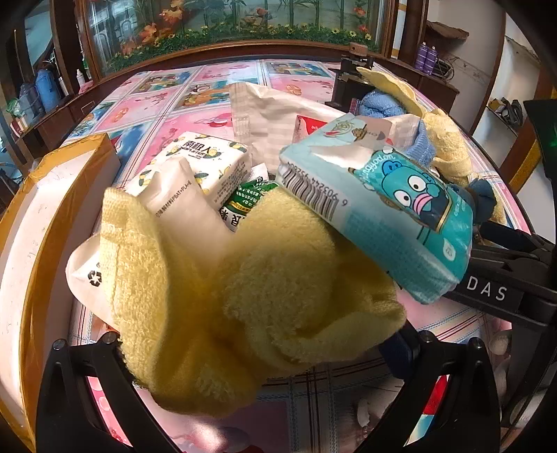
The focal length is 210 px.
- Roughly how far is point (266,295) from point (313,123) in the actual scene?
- Roughly 9.6cm
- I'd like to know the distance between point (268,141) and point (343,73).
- Roughly 16.8cm
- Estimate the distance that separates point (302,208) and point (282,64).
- Roughly 49.0cm
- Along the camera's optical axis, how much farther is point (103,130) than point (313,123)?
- Roughly 13.3cm
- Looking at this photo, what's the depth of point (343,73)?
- Roughly 19.5cm
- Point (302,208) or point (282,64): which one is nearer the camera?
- Point (302,208)
